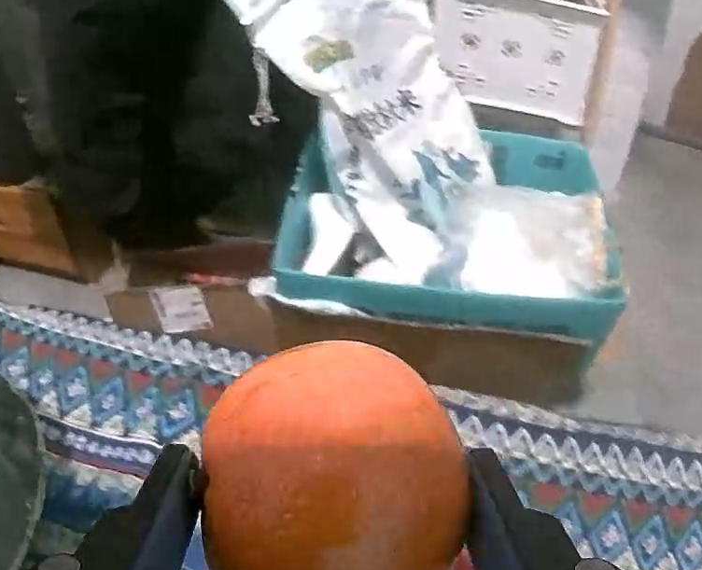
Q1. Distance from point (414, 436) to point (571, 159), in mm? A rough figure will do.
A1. 673

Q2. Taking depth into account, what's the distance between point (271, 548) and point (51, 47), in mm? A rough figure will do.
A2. 589

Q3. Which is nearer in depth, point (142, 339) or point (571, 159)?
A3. point (142, 339)

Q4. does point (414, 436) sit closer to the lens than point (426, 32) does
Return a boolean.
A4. True

